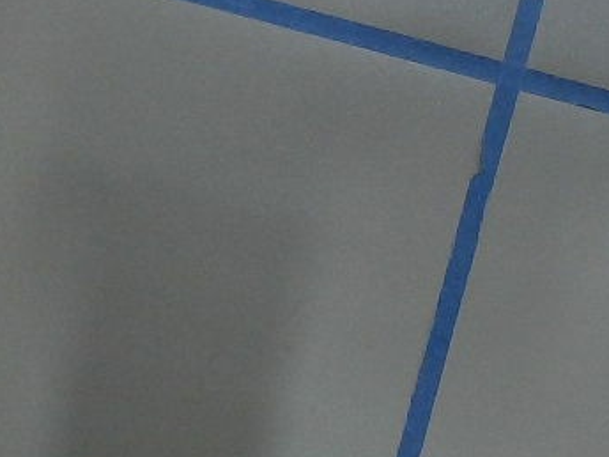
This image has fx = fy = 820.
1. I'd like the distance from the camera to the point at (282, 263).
about 35.2 cm
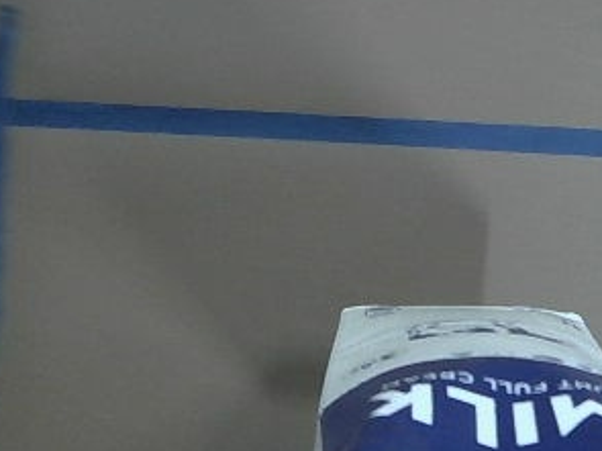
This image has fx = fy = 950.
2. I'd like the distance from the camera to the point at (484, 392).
about 21.3 cm
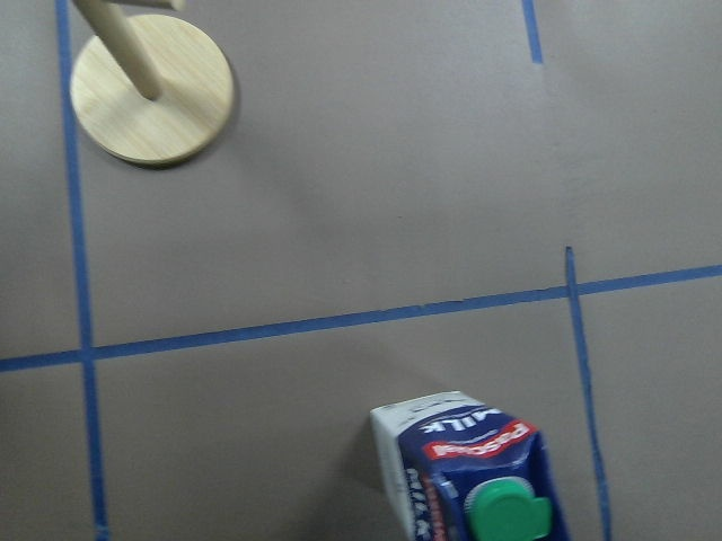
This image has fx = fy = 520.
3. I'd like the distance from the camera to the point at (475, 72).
about 46.1 cm
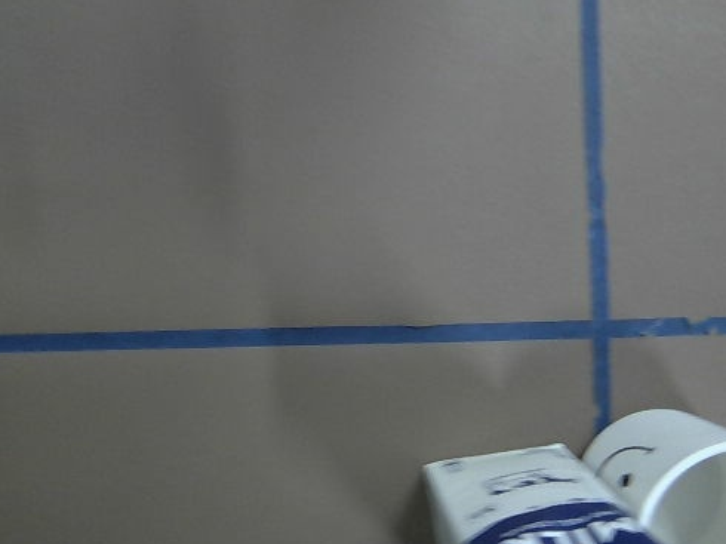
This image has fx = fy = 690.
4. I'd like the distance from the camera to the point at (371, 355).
about 36.8 cm
